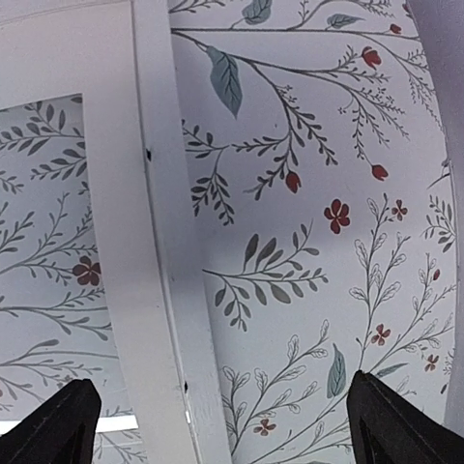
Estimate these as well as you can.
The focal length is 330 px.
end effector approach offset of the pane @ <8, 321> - 1.6 inches
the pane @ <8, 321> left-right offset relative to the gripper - 4.0 inches left
